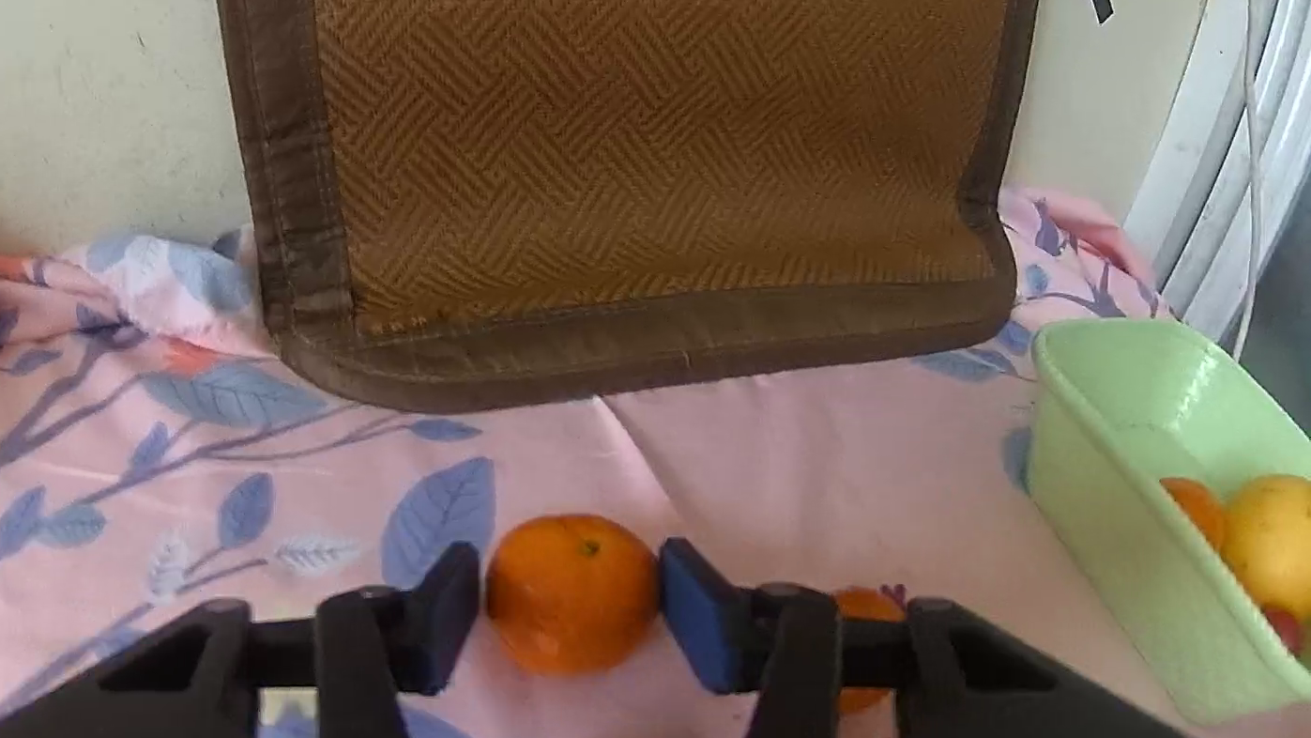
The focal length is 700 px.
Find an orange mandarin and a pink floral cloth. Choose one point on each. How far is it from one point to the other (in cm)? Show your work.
Orange mandarin: pixel (572, 593), depth ≈ 13.7 cm
Pink floral cloth: pixel (91, 502), depth ≈ 17.0 cm
Gap across the image ≈ 14.4 cm
Depth gap = 17.0 - 13.7 = 3.3 cm
Total distance = sqrt(gap across the image^2 + depth gap^2) = sqrt(14.4^2 + 3.3^2) = 14.8 cm
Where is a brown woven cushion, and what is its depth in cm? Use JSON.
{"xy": [635, 61], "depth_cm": 25.1}
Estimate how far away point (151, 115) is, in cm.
22.2
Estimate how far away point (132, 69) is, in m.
0.206
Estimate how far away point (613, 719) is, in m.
0.146
